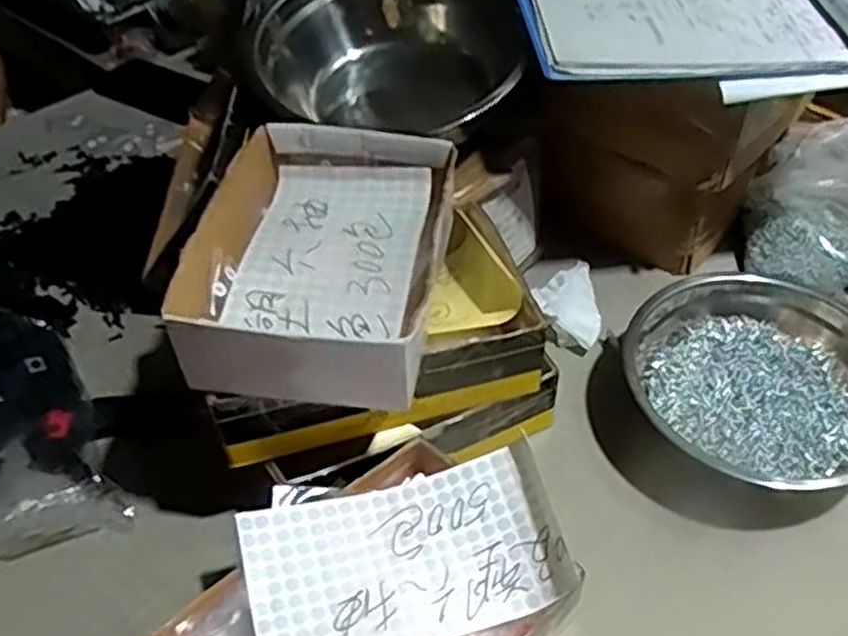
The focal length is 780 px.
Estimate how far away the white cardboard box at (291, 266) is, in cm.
57.8
